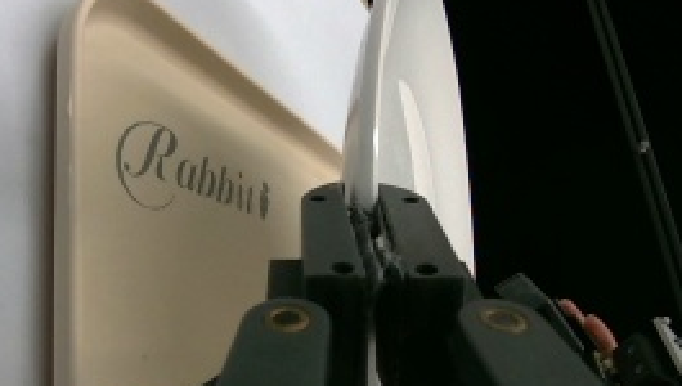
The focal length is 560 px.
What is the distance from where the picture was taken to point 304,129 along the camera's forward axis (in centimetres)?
31.6

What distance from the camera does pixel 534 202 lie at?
3.698 feet

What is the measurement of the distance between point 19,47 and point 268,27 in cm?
19.7

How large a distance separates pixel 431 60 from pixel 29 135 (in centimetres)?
17.1

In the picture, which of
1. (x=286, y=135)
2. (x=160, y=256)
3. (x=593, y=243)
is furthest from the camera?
(x=593, y=243)

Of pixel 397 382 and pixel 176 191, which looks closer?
pixel 397 382

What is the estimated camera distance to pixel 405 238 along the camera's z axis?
0.314 ft

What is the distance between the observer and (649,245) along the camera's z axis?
3.573 ft

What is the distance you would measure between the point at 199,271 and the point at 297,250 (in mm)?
95

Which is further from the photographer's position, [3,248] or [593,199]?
[593,199]

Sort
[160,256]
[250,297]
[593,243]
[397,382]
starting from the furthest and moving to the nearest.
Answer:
[593,243] > [250,297] > [160,256] > [397,382]

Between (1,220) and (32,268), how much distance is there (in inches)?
0.55

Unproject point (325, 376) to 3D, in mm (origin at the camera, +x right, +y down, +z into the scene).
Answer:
(-2, 20, 61)

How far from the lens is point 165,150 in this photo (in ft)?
0.636

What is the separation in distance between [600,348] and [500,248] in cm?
69.5

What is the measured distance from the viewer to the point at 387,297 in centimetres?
8.8

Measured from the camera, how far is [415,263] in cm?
8.7

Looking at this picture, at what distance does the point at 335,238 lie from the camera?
0.096 meters

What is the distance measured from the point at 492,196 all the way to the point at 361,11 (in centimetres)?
63.6

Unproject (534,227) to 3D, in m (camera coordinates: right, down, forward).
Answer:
(0.381, 0.069, 1.127)

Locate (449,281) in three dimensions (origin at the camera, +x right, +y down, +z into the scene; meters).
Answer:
(0.016, 0.013, 0.083)

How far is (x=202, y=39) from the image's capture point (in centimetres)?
21.7

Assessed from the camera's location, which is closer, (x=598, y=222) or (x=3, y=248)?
(x=3, y=248)
